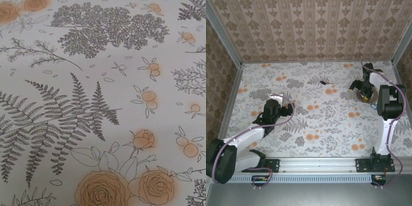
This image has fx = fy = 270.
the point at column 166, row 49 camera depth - 282 millimeters.
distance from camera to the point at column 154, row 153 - 217 millimeters.
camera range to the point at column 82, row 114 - 238 millimeters.
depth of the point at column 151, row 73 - 264 millimeters.
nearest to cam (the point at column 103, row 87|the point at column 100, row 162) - The point at column 100, row 162.
